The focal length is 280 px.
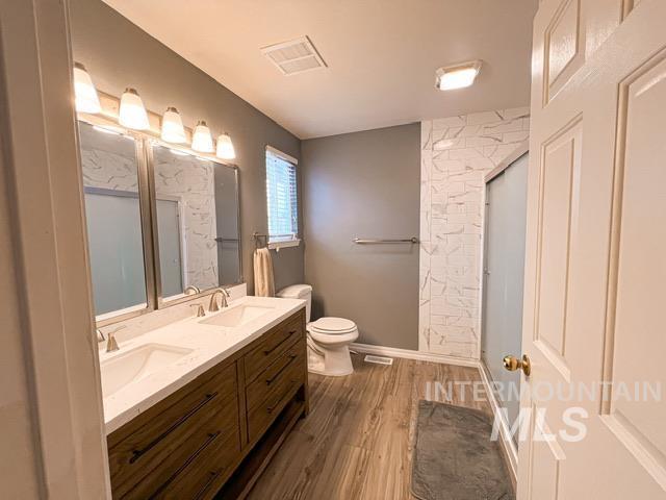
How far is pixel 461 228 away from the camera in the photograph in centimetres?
258

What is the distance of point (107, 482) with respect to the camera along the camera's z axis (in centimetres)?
42

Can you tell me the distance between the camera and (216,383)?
1.13 metres

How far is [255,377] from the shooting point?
1371 millimetres

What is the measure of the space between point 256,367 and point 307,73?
1.77 metres

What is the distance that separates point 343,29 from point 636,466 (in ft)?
5.93

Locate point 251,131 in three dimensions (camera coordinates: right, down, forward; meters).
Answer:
(-0.65, -0.93, 2.21)

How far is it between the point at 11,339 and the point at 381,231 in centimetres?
266

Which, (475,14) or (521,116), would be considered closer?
(475,14)

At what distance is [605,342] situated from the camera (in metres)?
0.49

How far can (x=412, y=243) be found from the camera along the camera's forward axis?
2.73 m

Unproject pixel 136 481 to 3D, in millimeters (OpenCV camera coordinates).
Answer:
(-588, 695, 839)

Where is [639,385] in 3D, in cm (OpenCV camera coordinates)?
(46, 20, 42)

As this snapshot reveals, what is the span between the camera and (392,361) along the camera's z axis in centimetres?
277

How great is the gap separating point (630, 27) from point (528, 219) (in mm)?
561

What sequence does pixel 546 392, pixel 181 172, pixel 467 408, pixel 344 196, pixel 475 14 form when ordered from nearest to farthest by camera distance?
pixel 546 392 < pixel 475 14 < pixel 181 172 < pixel 467 408 < pixel 344 196

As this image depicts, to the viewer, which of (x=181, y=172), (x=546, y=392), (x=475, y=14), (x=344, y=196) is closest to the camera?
(x=546, y=392)

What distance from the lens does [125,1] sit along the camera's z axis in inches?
47.9

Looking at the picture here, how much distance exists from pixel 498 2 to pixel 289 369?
2.17m

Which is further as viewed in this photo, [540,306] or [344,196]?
[344,196]

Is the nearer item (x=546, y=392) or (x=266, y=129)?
(x=546, y=392)

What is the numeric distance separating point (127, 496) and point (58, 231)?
909mm

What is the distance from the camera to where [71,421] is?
36 cm
